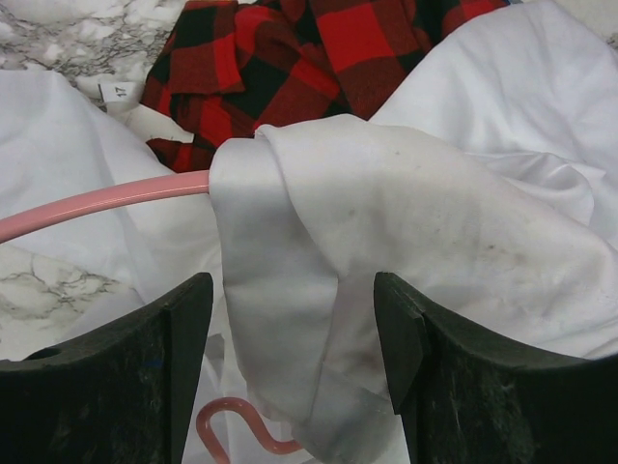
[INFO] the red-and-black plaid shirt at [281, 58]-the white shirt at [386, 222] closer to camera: white shirt
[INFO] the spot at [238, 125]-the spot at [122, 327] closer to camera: spot at [122, 327]
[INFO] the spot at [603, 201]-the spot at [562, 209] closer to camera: spot at [562, 209]
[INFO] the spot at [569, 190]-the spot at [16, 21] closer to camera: spot at [569, 190]
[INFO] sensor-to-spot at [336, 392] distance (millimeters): 145
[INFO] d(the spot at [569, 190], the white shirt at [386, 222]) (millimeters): 84
